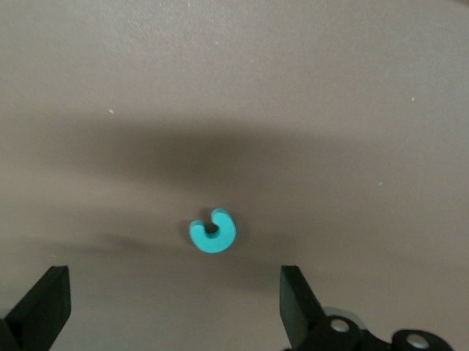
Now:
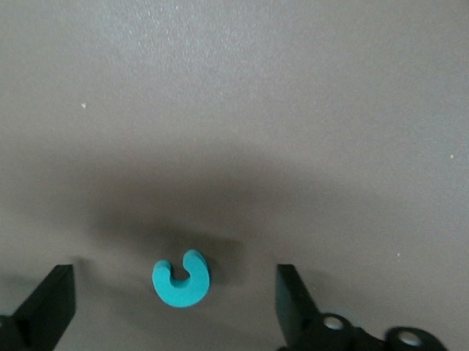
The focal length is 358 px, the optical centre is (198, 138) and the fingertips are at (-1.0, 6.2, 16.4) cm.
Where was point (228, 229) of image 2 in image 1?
[244, 187]
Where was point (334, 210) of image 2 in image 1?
[324, 158]
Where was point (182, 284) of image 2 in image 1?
[214, 235]
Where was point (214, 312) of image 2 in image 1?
[242, 252]
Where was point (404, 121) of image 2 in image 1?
[370, 77]
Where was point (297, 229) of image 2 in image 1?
[298, 178]
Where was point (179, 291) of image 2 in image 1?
[212, 241]
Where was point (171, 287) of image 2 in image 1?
[205, 239]
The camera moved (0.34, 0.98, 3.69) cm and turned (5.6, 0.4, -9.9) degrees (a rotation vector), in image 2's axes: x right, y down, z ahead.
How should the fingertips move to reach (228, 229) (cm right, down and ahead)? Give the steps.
In image 1: (244, 187)
Lens distortion: small
Corrected for the turn = (244, 187) rotated by (-5.6, -0.4, 9.9) degrees = (230, 230)
Disparity in x = 230 - 228 = 2 px, too small to triangulate
Depth by eye ~ 15.8 cm
Right of the camera = (x - centre x) * depth / focal length = (228 - 198) * 15.8 / 358 = 1.3 cm
Down from the camera = (y - centre y) * depth / focal length = (229 - 138) * 15.8 / 358 = 4.0 cm
Offset = (right, down, depth) - fingertips = (1.3, 4.0, 15.8) - (-1.0, 6.2, 16.4) = (2.3, -2.2, -0.6) cm
Would the fingertips close on that exact spot? no
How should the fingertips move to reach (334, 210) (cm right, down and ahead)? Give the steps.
In image 1: (324, 158)
Lens distortion: small
Corrected for the turn = (324, 158) rotated by (-5.6, -0.4, 9.9) degrees = (314, 215)
Disparity in x = 314 - 334 = -20 px
Pixels from centre = 314 - 198 = 116 px
Depth = (focal length * move right - pixels from centre * move ahead) / disparity = (358 * 0.34 - 116 * 3.69) / (-20) = (121.72 - 428.04) / (-20) = -306.32 / (-20) = 15.3 cm
Right of the camera = (x - centre x) * depth / focal length = (334 - 198) * 15.3 / 358 = 5.8 cm
Down from the camera = (y - centre y) * depth / focal length = (210 - 138) * 15.3 / 358 = 3.1 cm
Offset = (right, down, depth) - fingertips = (5.8, 3.1, 15.3) - (-1.0, 6.2, 16.4) = (6.8, -3.1, -1.1) cm
Would the fingertips close on that exact spot? no
